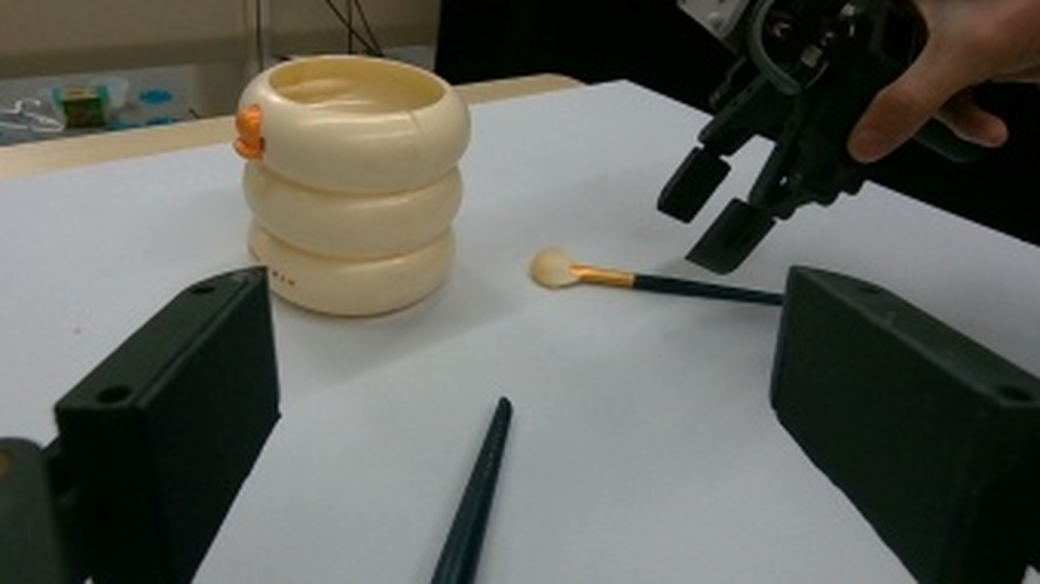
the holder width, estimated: 9.7 centimetres
